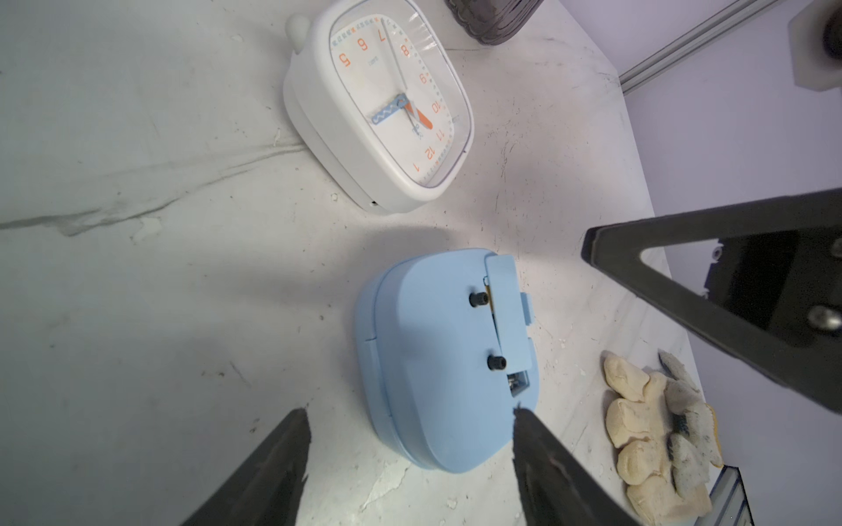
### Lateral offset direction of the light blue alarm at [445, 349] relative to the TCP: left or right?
right

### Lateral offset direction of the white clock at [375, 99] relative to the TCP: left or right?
left

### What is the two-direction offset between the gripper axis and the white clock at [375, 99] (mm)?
left 19 mm / up 88 mm

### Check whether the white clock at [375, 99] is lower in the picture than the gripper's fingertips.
no

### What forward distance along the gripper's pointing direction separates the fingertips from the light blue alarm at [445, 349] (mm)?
36 mm

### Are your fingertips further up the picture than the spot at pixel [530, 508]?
yes

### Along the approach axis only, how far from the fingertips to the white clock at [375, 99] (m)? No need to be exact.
0.10 m

